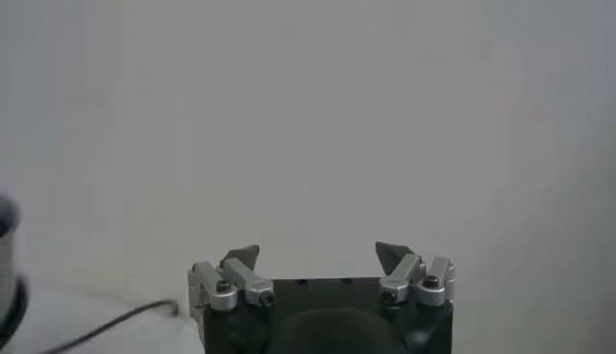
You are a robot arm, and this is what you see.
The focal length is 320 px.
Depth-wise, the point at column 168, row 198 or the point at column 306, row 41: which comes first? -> point at column 306, row 41
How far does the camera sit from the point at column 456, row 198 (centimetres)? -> 41.7
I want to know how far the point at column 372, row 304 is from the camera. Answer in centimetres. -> 14.4
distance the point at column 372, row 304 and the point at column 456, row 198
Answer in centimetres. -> 32.0
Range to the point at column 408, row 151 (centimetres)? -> 41.2
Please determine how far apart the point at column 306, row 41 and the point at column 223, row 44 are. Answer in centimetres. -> 10.7
